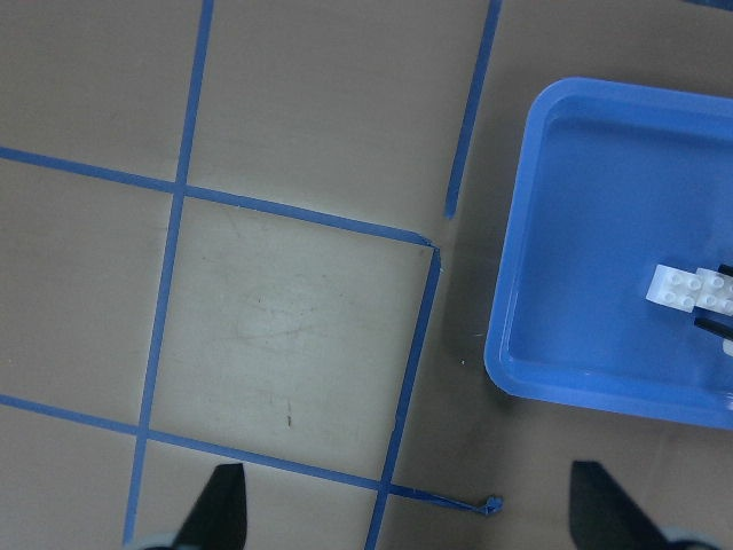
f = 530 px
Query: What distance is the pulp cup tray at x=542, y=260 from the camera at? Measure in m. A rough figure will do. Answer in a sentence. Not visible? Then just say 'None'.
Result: None
Query: how far away is point x=526, y=182 from the camera in this shot
Measure in m. A rough figure will do. Answer in a sentence.
Result: Point x=526, y=182 sits 0.43 m from the camera.
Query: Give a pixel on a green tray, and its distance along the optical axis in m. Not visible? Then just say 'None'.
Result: None
Query: Do you have the tray in sight? Reply YES or NO.
Result: YES
Query: What is the Euclidean distance between point x=568, y=299 and point x=236, y=442? Measure in m. A rough figure will do. Answer in a sentence.
Result: Taking depth into account, point x=568, y=299 and point x=236, y=442 are 0.34 m apart.
